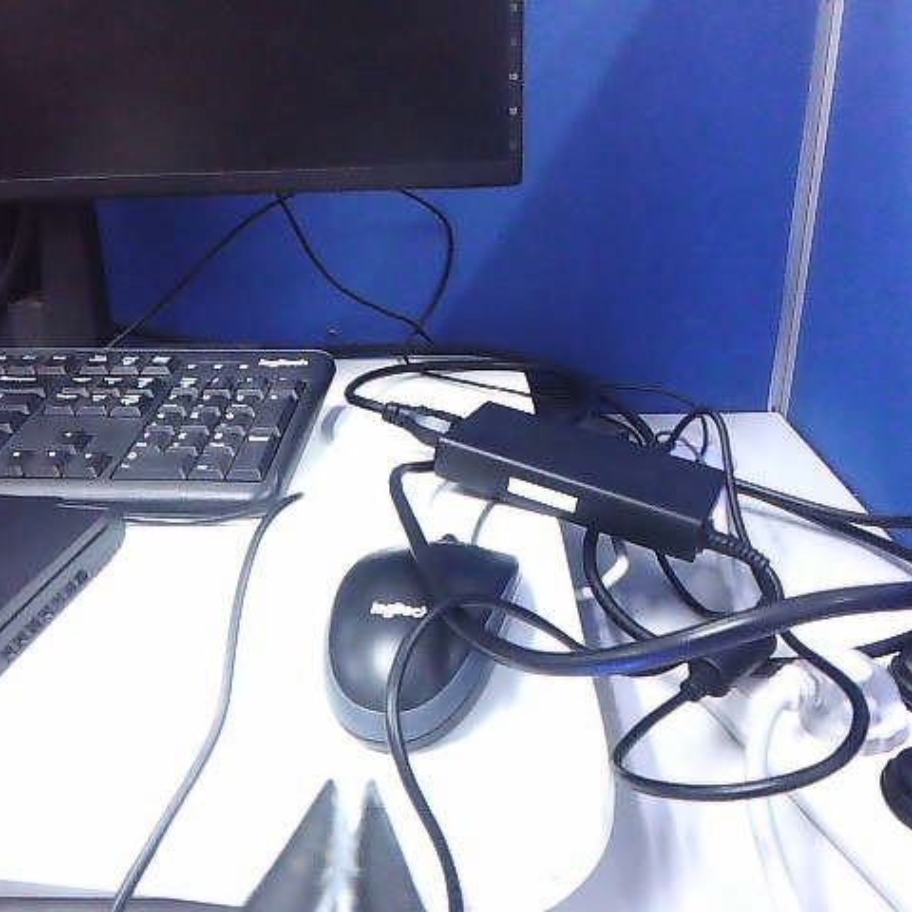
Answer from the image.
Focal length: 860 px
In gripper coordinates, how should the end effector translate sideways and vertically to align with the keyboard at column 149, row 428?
Left 14.4 cm / down 14.4 cm
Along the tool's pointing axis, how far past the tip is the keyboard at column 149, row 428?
32.7 cm
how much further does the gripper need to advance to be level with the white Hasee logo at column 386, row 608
15.0 cm
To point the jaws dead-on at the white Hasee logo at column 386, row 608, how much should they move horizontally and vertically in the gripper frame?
Left 0.8 cm / down 10.8 cm
